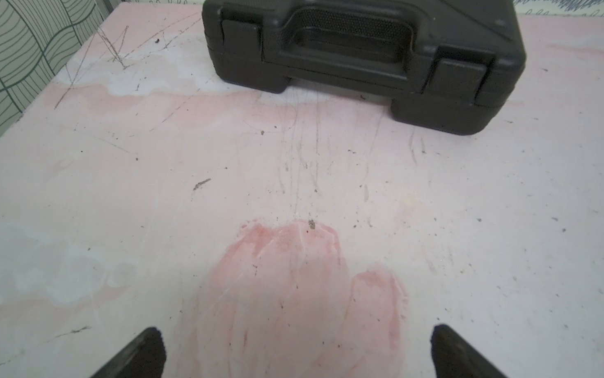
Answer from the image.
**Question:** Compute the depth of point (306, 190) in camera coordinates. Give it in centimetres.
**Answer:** 18.9 cm

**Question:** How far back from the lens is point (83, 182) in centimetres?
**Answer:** 19.4 cm

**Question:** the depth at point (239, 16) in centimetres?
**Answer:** 20.2 cm

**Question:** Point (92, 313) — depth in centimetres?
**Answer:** 14.5 cm

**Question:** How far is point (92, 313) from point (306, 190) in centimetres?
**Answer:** 13.7 cm

